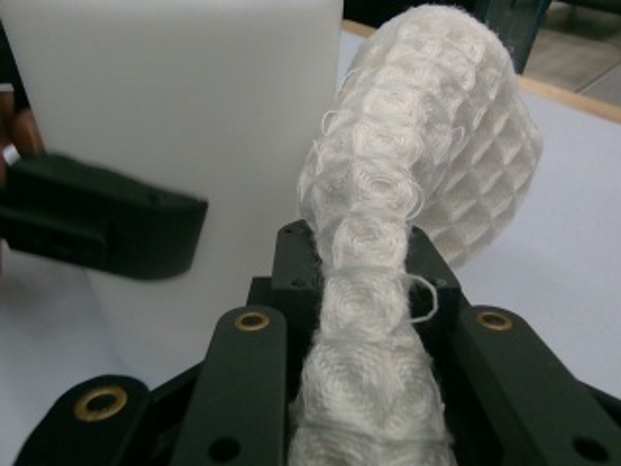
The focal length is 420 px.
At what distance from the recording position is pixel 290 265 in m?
0.086

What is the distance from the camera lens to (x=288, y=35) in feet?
0.353

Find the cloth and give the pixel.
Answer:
[427, 127]

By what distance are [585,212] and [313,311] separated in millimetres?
246

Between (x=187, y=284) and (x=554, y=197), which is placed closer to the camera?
(x=187, y=284)

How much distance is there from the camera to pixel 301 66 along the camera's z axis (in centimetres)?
11.6

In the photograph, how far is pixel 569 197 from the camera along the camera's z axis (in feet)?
0.880

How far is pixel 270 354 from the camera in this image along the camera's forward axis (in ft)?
0.206

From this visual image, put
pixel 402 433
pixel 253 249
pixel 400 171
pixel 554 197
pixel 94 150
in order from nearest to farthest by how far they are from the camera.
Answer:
pixel 402 433, pixel 400 171, pixel 94 150, pixel 253 249, pixel 554 197

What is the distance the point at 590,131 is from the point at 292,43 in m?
0.324

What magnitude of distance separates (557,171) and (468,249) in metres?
0.173

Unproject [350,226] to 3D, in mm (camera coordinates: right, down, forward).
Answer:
(8, -1, 81)

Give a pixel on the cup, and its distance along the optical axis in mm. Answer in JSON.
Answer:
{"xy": [175, 99], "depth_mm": 106}

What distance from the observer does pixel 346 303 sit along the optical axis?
71 millimetres

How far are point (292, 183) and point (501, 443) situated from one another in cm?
9.6

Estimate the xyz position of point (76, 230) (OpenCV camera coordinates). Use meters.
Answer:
(-0.063, -0.001, 0.114)

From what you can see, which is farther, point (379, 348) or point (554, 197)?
point (554, 197)

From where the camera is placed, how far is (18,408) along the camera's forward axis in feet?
0.532

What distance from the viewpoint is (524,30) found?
169.5cm
